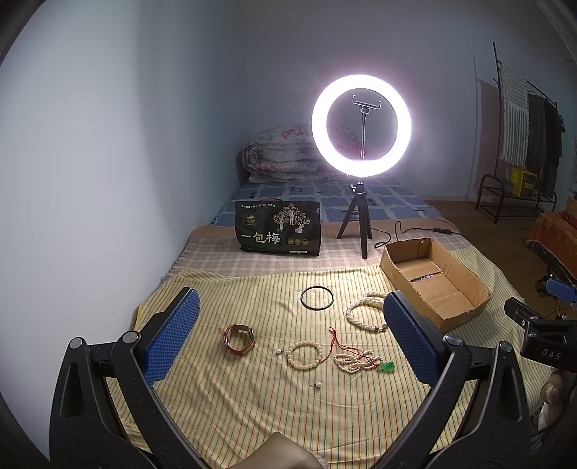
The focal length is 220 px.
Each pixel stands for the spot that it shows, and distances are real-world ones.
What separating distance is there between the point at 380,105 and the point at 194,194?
26.11 inches

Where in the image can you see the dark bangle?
(317, 297)

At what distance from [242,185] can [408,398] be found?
1.323m

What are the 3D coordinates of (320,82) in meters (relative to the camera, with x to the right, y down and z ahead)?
(0.237, -1.103, 1.424)

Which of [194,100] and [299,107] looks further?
[299,107]

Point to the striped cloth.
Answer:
[252, 415]

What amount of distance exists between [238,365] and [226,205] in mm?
846

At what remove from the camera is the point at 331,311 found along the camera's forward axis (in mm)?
426

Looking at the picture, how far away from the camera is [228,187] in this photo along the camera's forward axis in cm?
112.3

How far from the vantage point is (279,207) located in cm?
59.0

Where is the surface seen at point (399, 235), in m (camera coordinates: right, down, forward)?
(0.367, 0.025, 0.672)

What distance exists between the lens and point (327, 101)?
0.436 meters

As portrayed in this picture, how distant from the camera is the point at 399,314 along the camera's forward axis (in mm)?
86

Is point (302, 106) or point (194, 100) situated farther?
point (302, 106)

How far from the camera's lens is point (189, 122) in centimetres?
67.5

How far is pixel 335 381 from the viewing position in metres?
0.286

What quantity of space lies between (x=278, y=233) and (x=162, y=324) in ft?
1.736

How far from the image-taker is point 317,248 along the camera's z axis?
59.5cm
